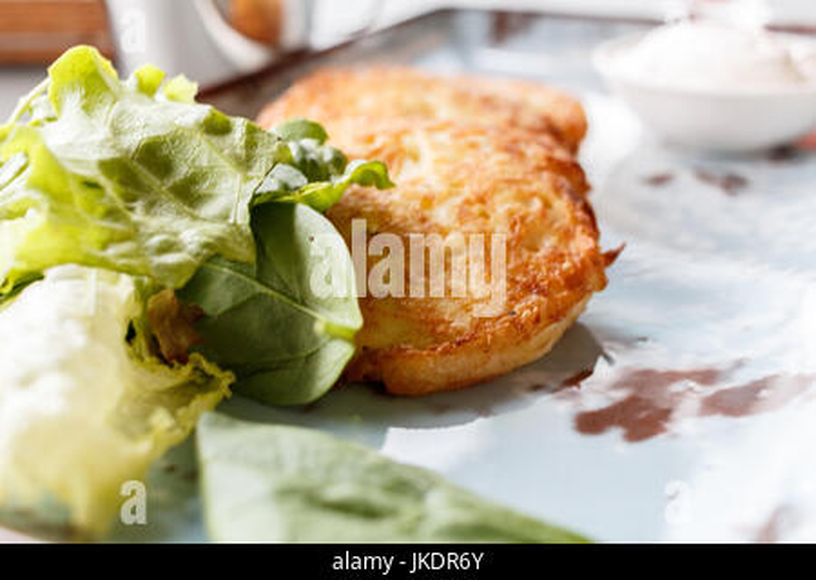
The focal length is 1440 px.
I'm wondering whether the fried potato pancake seen at (457, 203) is less wide than 4.1 cm. Answer: No.
Report the depth value at the fried potato pancake seen at (457, 203). I need it in cm. Use a full sentence. Answer: The estimated depth of the fried potato pancake seen at (457, 203) from the camera is 30.8 cm.
